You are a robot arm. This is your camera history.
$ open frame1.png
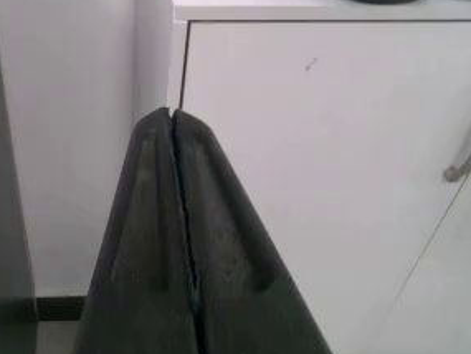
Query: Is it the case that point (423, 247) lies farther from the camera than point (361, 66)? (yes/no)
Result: yes
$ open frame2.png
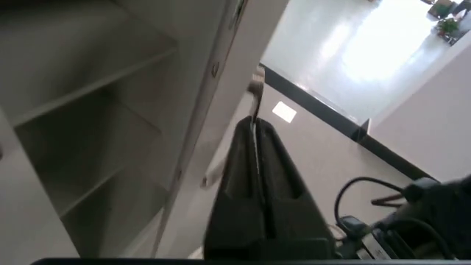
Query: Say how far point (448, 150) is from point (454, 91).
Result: 25 centimeters
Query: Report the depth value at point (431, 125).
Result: 99 centimeters
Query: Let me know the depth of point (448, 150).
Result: 99 centimeters
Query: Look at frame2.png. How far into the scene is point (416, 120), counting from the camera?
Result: 101 centimeters
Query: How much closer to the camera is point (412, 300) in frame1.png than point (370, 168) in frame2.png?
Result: 58 centimeters
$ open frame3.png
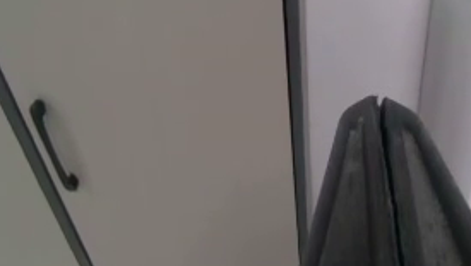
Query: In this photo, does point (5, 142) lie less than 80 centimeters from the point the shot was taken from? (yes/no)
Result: yes
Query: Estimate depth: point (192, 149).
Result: 51 centimeters
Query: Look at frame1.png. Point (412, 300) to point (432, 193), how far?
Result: 16 centimeters
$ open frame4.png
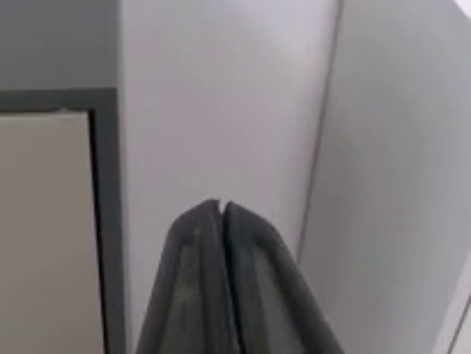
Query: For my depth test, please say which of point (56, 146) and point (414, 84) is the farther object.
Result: point (414, 84)
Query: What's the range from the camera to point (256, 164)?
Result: 61 centimeters
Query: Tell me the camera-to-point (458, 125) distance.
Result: 35 centimeters
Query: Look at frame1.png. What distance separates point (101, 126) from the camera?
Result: 65 centimeters
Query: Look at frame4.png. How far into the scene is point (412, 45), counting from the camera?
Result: 41 centimeters
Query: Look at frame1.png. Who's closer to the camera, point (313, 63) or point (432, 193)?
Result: point (313, 63)
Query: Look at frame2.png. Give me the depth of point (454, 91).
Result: 90 centimeters
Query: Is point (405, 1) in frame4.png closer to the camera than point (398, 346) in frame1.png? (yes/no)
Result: yes
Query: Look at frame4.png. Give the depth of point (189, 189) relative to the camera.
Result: 62 centimeters
